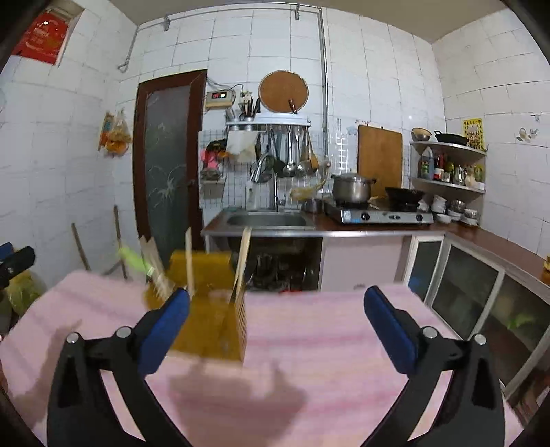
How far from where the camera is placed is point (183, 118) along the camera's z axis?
1.381 m

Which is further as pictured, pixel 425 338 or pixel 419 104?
pixel 419 104

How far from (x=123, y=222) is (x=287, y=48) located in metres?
2.037

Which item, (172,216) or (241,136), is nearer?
(241,136)

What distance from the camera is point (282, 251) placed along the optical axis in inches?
45.26

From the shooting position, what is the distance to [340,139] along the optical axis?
4.797 ft

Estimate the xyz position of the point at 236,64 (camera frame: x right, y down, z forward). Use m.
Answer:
(-0.304, -1.251, 1.272)

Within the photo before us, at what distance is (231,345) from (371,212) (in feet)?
3.455

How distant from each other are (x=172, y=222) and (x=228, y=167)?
25.90 inches

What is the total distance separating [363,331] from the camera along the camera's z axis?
13.87 inches

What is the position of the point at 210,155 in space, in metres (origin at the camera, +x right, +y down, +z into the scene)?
(-0.474, -0.509, 1.419)

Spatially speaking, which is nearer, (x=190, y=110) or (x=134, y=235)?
(x=190, y=110)

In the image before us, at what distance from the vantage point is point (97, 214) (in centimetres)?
125.2

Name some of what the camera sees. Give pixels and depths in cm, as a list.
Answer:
- holder (210, 323): 27.1 cm

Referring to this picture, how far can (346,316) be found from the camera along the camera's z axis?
0.399m

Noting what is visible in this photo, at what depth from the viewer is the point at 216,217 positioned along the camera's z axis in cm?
127.9

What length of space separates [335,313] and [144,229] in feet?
5.745

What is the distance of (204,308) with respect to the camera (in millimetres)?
265
